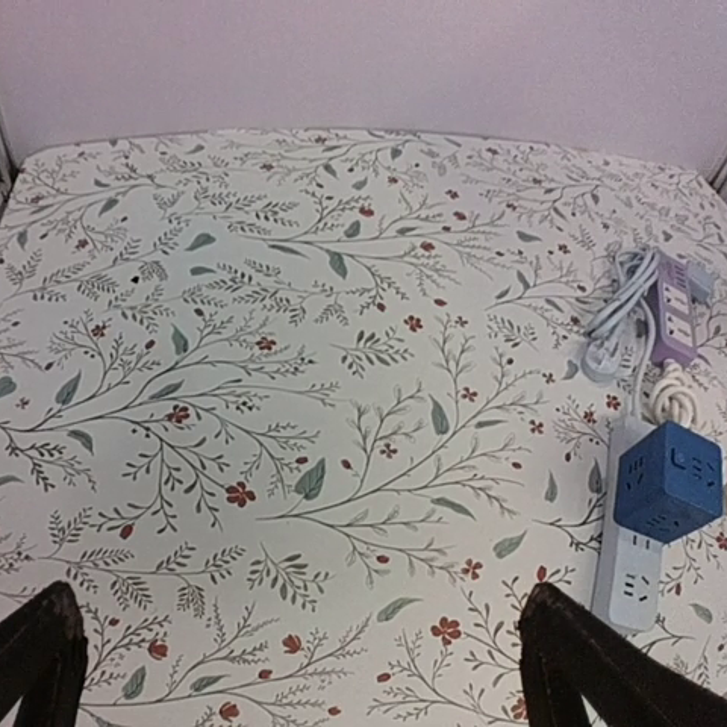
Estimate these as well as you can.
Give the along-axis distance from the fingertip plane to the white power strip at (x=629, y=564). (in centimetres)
14.0
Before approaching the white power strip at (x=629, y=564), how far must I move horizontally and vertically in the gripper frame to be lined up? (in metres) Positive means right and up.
0.228, -0.166
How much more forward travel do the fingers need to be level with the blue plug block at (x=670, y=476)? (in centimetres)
14.8
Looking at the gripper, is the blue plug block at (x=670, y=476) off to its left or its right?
right
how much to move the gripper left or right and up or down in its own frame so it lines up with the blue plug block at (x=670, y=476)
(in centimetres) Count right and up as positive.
23.6, -9.5
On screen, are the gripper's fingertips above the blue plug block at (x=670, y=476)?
no
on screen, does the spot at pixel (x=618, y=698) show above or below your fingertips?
below
